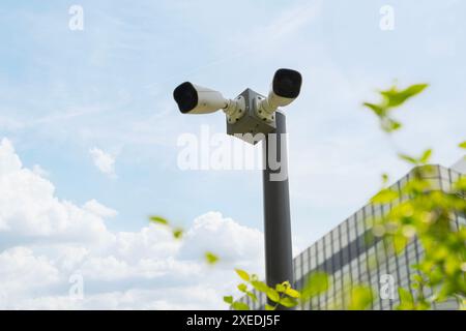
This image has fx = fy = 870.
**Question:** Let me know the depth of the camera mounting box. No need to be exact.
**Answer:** 2.9 m

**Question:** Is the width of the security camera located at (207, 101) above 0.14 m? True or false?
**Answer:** false

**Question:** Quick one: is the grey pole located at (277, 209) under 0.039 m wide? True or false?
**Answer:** false

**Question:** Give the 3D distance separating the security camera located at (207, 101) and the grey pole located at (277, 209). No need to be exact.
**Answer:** 0.4 m

